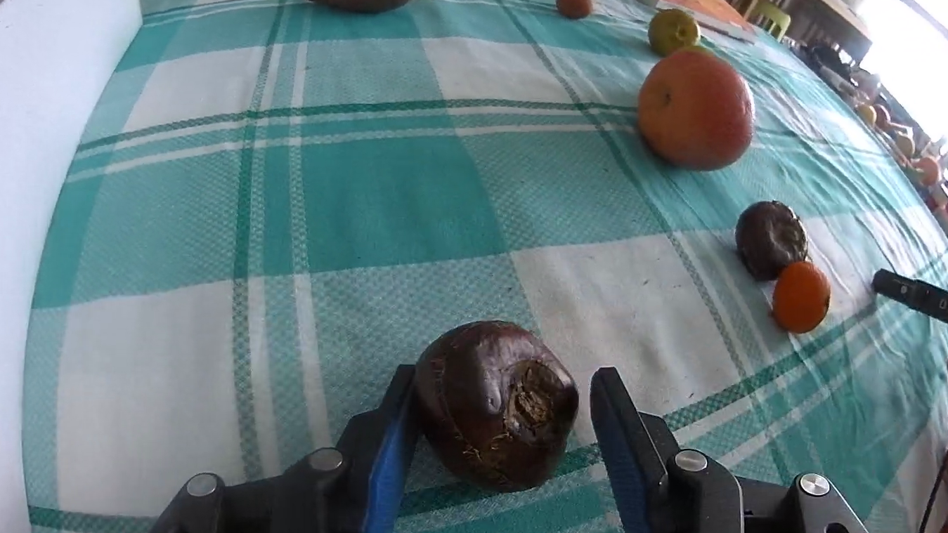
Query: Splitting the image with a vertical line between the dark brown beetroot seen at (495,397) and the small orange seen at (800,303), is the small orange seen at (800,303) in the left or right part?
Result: Right
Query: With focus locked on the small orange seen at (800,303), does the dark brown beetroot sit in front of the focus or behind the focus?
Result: In front of the focus
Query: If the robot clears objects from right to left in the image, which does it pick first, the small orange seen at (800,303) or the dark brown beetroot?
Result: The small orange
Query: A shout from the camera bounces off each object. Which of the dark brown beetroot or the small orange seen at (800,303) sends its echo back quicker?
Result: The dark brown beetroot
